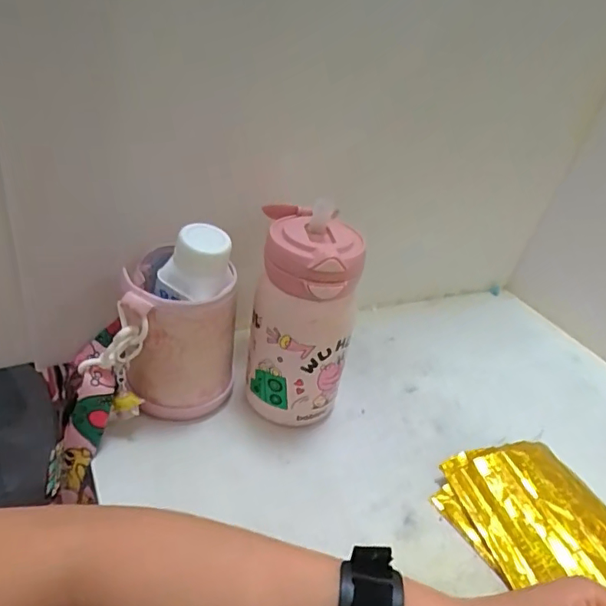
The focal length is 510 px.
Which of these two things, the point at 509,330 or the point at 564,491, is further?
the point at 509,330

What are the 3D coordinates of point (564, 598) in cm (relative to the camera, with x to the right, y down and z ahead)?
(14.5, 16.4, 28.4)

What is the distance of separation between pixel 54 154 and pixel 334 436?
1.024ft

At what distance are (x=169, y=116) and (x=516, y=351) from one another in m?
0.47

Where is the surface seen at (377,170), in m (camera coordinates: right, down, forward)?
(0.074, -0.131, 0.509)

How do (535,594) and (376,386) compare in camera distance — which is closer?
(535,594)

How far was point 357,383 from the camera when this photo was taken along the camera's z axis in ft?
1.68

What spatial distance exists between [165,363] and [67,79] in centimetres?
22.6

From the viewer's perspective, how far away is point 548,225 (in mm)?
653

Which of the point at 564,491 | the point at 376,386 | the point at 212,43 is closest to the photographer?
the point at 212,43

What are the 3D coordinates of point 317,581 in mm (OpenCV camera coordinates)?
(8, 158, 291)

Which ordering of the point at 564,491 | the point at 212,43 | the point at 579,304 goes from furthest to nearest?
the point at 579,304
the point at 564,491
the point at 212,43

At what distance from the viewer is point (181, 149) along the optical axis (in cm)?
34.4

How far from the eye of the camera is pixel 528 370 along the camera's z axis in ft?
1.83

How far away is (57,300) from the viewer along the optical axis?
0.47 m

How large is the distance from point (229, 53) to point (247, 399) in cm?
31.8

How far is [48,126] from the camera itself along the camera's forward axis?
0.30 metres

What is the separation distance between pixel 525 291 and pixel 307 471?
1.381 ft

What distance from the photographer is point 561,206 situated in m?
0.64

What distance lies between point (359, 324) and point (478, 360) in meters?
0.14

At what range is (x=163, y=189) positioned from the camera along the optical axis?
40.7 centimetres

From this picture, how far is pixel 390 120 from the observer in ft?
1.51

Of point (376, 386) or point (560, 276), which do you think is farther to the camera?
point (560, 276)
